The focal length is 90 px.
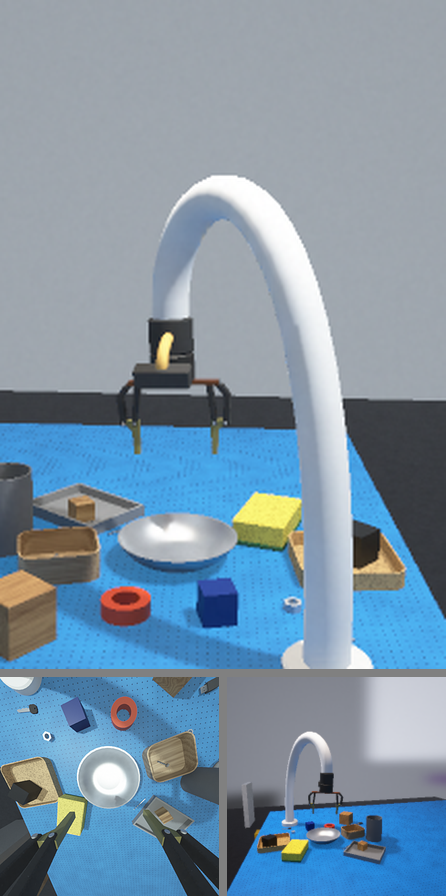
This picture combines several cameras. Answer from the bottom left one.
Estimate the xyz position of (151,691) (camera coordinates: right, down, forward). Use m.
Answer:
(0.093, -0.210, 0.189)

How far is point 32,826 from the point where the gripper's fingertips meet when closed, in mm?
345

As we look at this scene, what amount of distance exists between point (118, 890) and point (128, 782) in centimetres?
47.9

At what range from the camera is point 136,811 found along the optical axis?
26.8 cm

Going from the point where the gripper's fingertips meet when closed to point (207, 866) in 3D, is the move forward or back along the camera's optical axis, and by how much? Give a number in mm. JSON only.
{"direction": "back", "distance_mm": 61}

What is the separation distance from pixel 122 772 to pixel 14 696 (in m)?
0.32

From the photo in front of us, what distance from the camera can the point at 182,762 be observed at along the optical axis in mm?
221

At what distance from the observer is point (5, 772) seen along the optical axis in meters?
0.24

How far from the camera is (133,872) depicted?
0.34 m

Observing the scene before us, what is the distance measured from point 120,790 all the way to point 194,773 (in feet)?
0.59

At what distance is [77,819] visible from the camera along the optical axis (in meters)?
0.24

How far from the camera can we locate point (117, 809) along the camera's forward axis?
269mm

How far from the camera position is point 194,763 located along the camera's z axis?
0.20 metres

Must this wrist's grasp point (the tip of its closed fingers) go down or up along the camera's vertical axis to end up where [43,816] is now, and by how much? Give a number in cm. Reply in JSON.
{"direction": "down", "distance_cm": 6.3}

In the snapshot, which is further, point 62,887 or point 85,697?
point 62,887

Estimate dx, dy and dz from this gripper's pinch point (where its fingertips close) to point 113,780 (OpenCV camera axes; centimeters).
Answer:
(1.1, -5.6, 12.2)

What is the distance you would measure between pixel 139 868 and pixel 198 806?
0.31 m

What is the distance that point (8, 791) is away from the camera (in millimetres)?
1296

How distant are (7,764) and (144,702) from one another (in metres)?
0.37

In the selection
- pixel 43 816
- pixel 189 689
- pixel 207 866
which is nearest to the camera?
pixel 207 866

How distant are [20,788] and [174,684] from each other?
40.8 cm

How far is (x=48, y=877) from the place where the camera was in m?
1.03

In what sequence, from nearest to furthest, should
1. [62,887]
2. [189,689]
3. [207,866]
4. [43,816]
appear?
[207,866], [189,689], [43,816], [62,887]

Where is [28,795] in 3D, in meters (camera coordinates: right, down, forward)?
(-0.208, 0.022, 0.220)

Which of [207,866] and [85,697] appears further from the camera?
[85,697]

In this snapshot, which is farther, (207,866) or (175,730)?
(175,730)

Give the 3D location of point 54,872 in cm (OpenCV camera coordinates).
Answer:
(-23.1, 36.3, 36.1)
